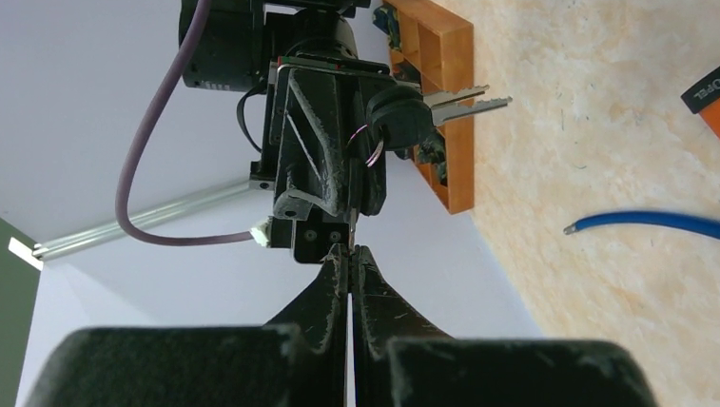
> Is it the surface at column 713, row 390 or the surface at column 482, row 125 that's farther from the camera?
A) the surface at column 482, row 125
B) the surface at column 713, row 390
A) the surface at column 482, row 125
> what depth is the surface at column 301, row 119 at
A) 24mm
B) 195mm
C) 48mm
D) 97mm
B) 195mm
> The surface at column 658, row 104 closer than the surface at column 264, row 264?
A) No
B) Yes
B) Yes
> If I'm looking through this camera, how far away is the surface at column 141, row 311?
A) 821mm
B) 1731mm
A) 821mm
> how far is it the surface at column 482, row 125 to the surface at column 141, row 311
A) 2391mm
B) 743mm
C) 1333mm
B) 743mm
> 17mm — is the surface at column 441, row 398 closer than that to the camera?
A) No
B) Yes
A) No
